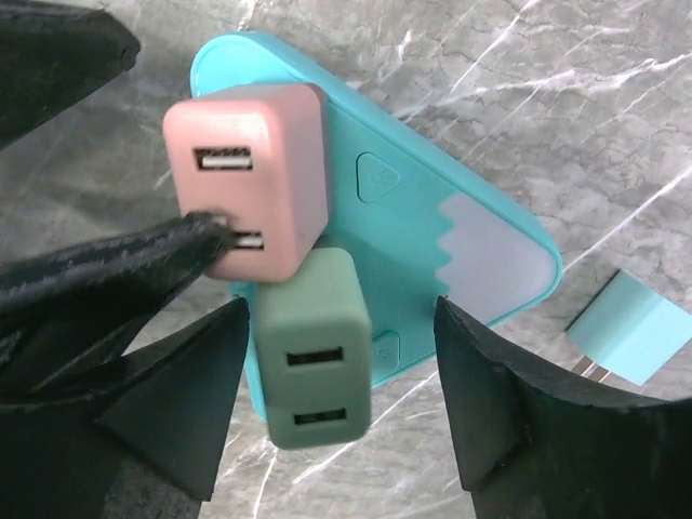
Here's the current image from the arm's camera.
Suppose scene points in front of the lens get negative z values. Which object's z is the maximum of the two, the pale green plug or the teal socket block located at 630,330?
the pale green plug
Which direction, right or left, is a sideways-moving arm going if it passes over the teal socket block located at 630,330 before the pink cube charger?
left
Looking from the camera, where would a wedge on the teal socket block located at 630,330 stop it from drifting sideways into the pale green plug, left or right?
left
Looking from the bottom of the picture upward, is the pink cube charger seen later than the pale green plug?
yes
